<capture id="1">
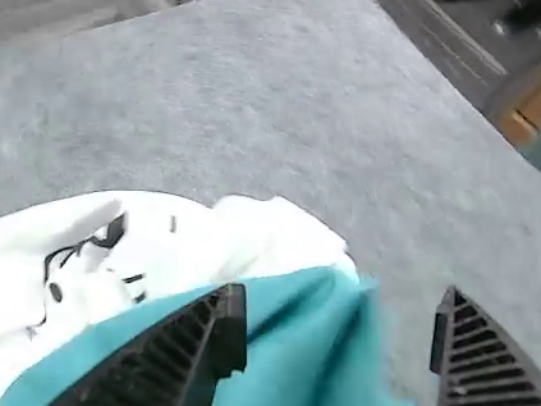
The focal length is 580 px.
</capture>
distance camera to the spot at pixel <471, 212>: 15 inches
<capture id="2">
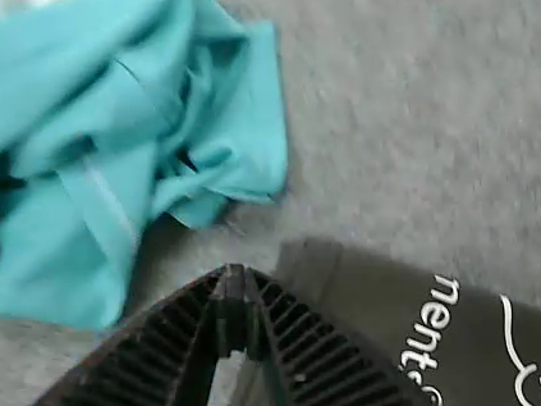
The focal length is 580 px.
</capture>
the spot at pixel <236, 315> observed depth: 5 inches
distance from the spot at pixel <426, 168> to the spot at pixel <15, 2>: 9 inches
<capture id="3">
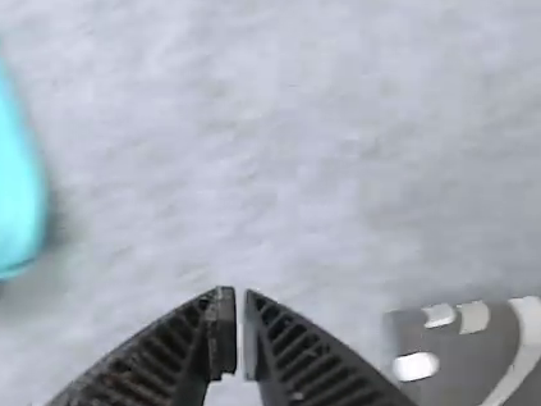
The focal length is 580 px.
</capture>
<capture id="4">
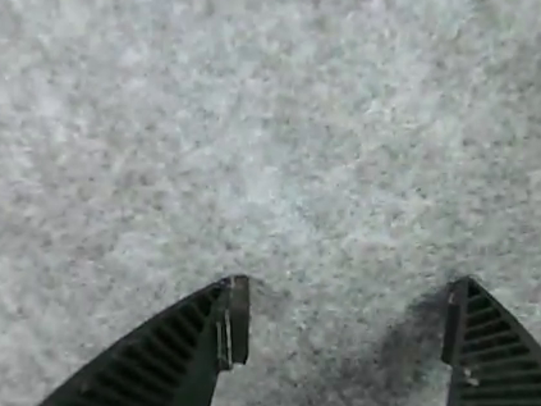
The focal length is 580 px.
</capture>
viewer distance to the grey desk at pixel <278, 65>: 4 inches
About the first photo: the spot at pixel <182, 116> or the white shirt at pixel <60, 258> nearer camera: The white shirt at pixel <60, 258>
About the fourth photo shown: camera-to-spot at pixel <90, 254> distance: 5 inches
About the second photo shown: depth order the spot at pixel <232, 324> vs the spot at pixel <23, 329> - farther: The spot at pixel <23, 329>
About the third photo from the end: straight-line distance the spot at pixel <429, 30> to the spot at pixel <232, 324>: 10 inches
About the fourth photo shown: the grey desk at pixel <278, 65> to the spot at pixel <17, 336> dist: 3 inches
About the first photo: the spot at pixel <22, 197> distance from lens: 13 inches
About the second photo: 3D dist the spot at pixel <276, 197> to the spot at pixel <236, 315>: 7 inches
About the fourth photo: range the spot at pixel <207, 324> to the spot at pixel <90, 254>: 1 inch
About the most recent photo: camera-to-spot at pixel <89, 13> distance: 4 inches
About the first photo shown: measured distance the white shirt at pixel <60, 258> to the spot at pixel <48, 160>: 3 inches
